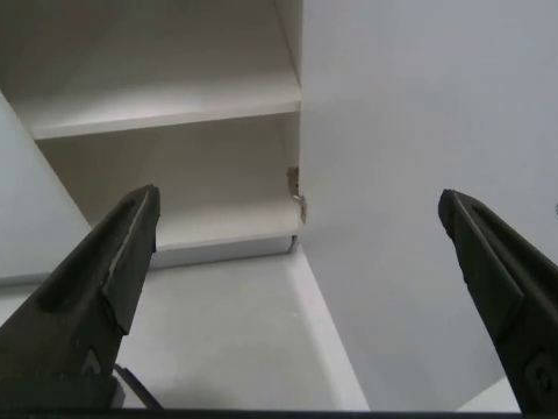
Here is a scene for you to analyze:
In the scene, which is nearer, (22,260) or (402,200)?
(402,200)

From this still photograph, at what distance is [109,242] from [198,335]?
688 mm

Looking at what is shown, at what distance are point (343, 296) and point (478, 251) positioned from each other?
1.604 ft

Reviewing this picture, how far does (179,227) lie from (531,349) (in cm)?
70.7

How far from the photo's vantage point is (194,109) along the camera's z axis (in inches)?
21.23

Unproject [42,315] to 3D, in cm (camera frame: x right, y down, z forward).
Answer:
(-4.6, 2.1, 7.3)

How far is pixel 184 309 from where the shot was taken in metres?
0.77

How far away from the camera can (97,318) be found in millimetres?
81

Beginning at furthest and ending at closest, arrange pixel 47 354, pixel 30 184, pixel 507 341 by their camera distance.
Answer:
pixel 30 184 → pixel 507 341 → pixel 47 354

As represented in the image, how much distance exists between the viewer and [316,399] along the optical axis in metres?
0.66

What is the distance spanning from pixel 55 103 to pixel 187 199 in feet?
1.00

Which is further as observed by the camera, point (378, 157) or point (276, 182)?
point (276, 182)

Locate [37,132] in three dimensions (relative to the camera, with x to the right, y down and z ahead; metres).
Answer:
(-0.331, -0.106, 0.511)

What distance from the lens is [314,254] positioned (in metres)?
0.68

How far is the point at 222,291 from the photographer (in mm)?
785

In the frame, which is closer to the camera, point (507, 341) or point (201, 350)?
point (507, 341)

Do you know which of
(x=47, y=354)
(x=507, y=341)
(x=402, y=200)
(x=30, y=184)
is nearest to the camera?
(x=47, y=354)

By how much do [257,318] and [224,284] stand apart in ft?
0.34

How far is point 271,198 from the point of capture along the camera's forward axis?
0.78 meters

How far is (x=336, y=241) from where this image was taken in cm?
54.8

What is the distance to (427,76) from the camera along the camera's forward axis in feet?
0.87

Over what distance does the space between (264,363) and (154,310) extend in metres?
0.25

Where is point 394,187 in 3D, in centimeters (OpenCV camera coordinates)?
(10.6, -2.0, 35.1)
